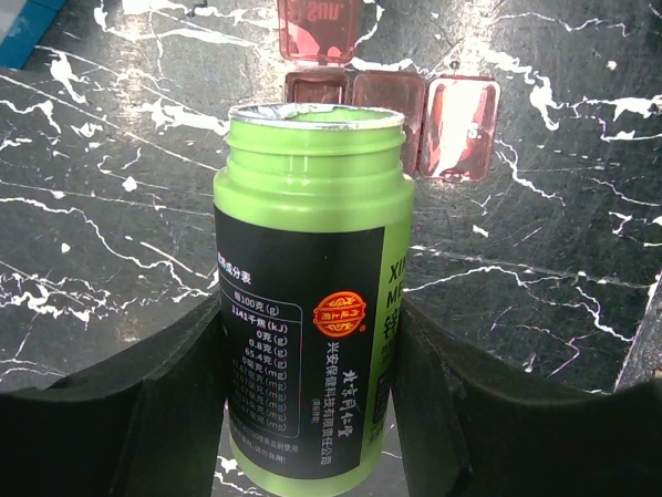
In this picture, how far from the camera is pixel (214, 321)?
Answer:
The z-distance from the camera to pixel (214, 321) is 0.111 metres.
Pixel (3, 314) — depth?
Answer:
The distance from the camera to pixel (3, 314) is 0.221 metres.
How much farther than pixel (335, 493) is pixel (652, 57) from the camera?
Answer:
With pixel (335, 493) set to zero depth, pixel (652, 57) sits at 0.063 metres.
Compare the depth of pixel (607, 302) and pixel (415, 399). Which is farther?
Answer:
In terms of distance to the camera, between pixel (607, 302) and pixel (415, 399) the larger belongs to pixel (607, 302).
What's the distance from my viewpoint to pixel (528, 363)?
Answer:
The range from the camera to pixel (528, 363) is 0.226 metres.
